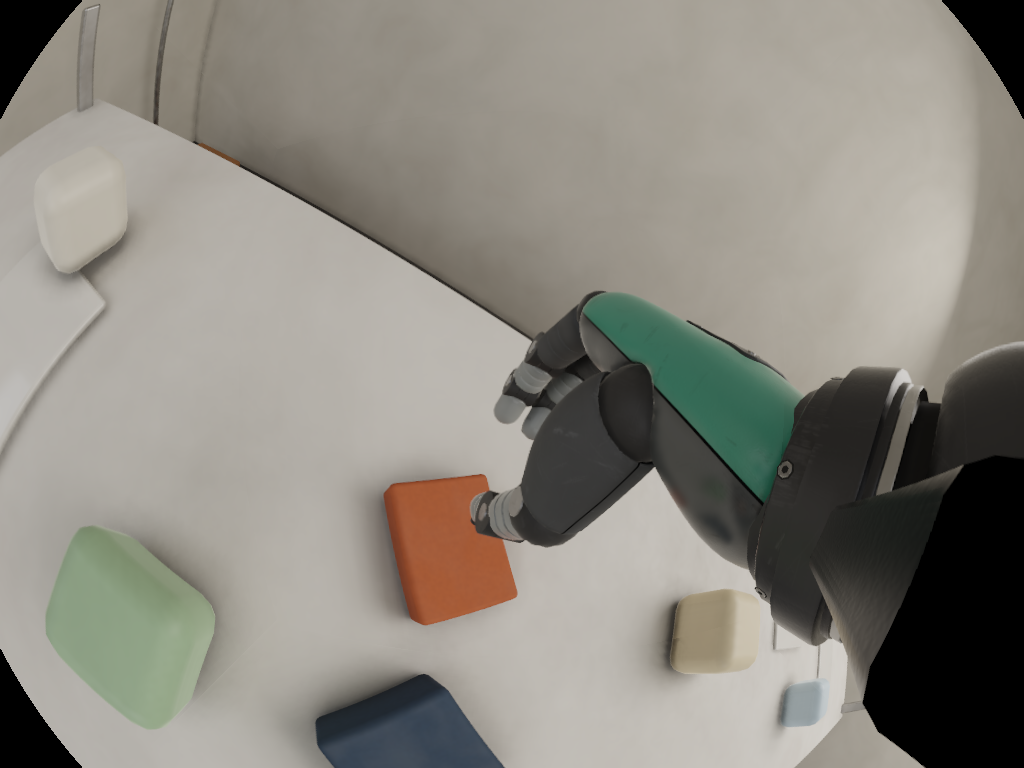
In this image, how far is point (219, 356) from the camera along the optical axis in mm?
272

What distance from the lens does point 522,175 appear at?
3.891 ft

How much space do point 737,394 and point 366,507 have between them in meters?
0.317

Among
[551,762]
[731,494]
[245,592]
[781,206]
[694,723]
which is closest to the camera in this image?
[731,494]

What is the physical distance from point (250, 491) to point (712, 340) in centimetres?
34.7

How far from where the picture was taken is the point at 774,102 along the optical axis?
0.668 meters

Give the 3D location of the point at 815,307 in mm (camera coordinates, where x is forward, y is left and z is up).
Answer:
(1158, -1418, 357)

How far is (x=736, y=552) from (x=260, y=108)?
7.231 ft

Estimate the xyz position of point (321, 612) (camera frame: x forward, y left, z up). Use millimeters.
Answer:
(222, 164, -197)

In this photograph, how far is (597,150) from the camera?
104.1 cm

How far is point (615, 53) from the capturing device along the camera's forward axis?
0.748 m

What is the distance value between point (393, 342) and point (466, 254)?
1.244 metres

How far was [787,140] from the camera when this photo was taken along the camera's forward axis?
2.450 feet

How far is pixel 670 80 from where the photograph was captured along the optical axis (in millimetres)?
765

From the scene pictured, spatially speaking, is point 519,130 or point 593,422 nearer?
point 593,422

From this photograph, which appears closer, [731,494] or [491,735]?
[731,494]

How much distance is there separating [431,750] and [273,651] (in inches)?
5.96

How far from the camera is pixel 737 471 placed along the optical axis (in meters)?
0.060

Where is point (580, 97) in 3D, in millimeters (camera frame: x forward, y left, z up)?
(906, -239, 999)

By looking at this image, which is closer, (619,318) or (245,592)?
(619,318)

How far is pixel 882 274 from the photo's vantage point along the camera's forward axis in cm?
88.2

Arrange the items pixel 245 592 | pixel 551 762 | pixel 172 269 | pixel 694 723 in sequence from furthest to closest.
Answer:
pixel 694 723
pixel 172 269
pixel 551 762
pixel 245 592

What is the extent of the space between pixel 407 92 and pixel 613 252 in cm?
108.7
